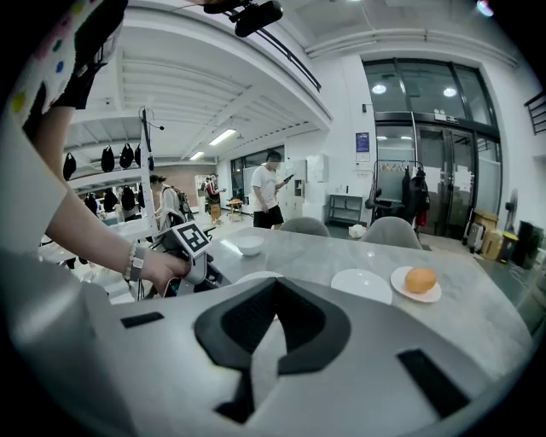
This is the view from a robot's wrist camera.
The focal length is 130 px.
- lens-to-point (351, 200) distance: 8.5 feet
- which farther point (394, 186) or point (191, 172): point (191, 172)
- point (302, 147) distance to camera: 10.3 feet
- distance from point (394, 186) to point (374, 286): 9.8 feet
